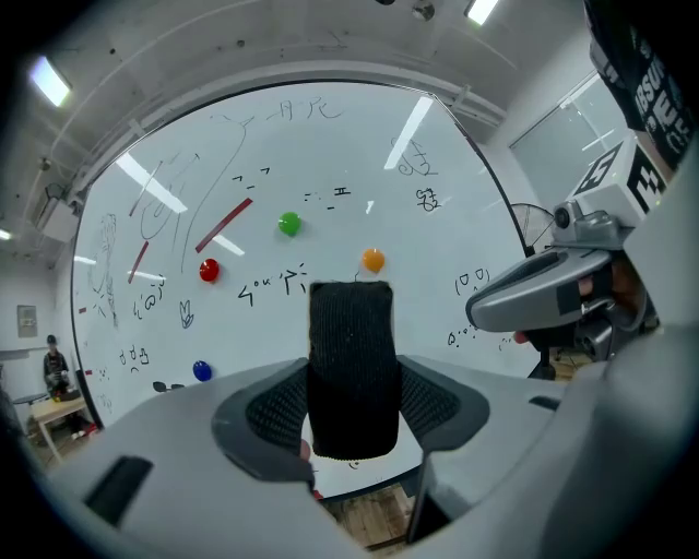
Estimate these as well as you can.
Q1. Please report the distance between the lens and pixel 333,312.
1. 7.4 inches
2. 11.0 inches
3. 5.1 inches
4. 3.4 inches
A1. 4

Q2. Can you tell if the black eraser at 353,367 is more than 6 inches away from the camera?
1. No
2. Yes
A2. 1

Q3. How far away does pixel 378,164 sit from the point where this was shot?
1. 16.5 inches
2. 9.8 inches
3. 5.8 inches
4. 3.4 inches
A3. 2

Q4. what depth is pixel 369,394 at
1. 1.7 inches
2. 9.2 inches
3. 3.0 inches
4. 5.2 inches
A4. 3

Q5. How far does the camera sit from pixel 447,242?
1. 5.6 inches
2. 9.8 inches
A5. 2

